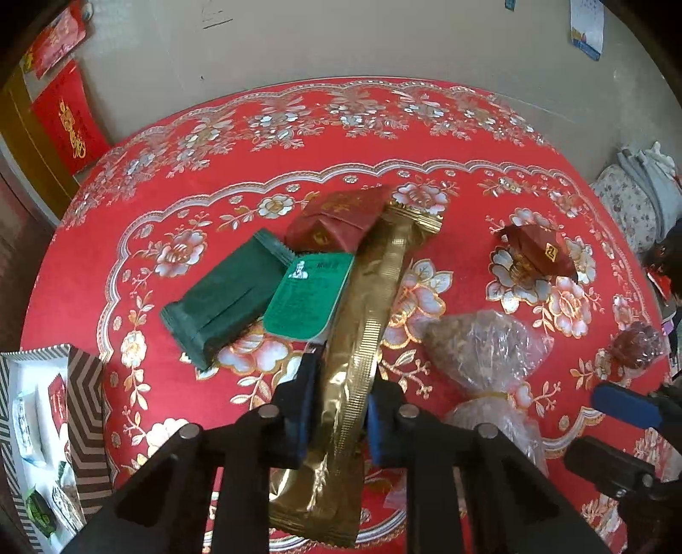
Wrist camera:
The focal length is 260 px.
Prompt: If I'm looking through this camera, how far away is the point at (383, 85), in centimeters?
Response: 33.7

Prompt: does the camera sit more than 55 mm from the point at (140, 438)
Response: Yep.

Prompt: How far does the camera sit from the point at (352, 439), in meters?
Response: 0.087

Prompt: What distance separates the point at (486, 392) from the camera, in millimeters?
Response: 112

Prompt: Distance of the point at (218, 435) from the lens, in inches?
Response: 2.7

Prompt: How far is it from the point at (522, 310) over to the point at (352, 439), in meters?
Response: 0.149

